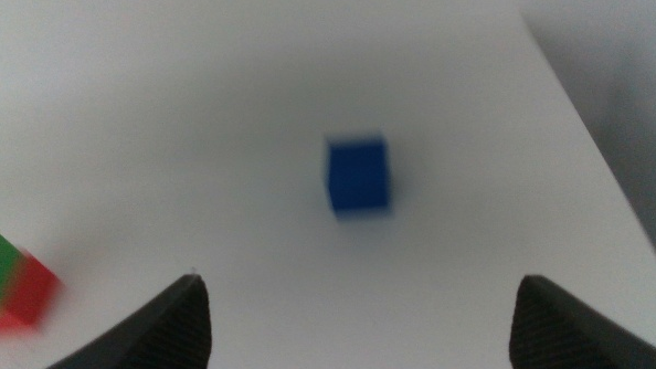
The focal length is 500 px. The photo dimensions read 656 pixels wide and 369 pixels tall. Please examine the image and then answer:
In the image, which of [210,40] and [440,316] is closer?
[440,316]

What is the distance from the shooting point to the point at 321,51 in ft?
1.93

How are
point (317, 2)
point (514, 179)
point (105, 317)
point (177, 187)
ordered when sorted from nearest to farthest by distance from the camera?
1. point (105, 317)
2. point (514, 179)
3. point (177, 187)
4. point (317, 2)

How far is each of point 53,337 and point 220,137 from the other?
0.755 feet

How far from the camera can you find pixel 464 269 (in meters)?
0.37

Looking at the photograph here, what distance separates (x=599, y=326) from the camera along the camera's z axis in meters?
0.09

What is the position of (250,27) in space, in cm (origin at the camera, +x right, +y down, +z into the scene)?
(-9.4, -19.0, 60.4)

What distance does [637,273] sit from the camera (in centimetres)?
34.6

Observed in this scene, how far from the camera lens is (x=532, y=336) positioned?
0.348 feet

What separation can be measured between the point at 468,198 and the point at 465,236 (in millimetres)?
38

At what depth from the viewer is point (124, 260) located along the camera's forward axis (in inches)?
16.56

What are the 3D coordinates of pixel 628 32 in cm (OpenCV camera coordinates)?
(36.2, -18.3, 60.4)

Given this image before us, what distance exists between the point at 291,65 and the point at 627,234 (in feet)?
1.24

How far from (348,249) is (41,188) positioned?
322 millimetres

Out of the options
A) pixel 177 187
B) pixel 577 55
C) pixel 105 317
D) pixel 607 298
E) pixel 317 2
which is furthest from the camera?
pixel 577 55

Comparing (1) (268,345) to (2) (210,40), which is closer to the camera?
(1) (268,345)

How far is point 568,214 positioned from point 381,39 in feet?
0.99

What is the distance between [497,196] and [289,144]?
197 millimetres

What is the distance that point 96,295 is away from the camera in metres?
0.40

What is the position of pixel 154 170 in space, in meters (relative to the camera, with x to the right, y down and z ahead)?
(-0.171, -0.014, 0.490)

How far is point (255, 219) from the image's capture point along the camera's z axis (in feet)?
1.41

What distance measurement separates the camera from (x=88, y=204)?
0.47m

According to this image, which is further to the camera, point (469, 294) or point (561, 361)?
point (469, 294)
